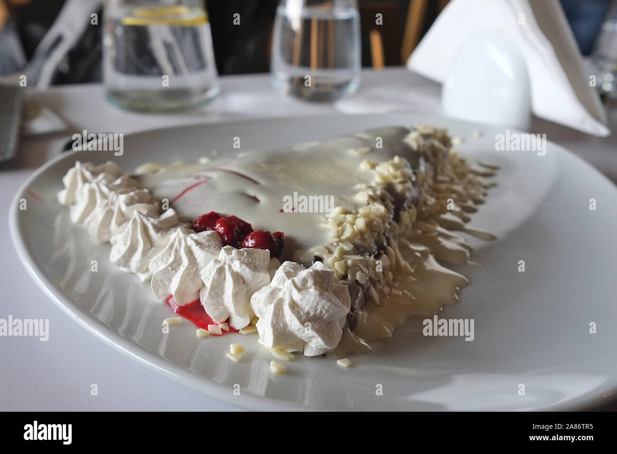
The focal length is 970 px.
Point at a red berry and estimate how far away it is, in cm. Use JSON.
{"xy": [265, 241], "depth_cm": 39.3}
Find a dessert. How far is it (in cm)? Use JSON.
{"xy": [295, 233], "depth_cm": 40.6}
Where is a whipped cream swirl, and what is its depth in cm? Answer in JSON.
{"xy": [302, 309], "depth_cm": 35.8}
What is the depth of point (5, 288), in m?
0.411
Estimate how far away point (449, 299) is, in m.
0.403
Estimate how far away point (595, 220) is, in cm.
47.8
